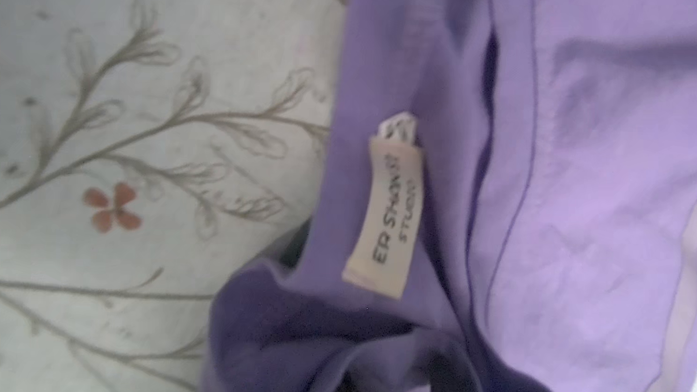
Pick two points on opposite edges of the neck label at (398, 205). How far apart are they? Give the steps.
Actual span ≈ 1.5 cm
Opposite edges: (369, 199), (422, 210)
Span in the image = √((422 - 369)² + (210 - 199)²) = 54 px
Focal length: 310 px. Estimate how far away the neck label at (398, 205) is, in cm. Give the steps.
Distance from the camera = focal length × actual span / span in the image = 310 × 1.5 / 54 = 8.6 cm
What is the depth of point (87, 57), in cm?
7.2
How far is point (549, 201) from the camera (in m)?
0.093
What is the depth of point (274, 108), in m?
0.083
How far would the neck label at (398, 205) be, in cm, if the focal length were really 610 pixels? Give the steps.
Distance from the camera = focal length × actual span / span in the image = 610 × 1.5 / 54 = 16.9 cm
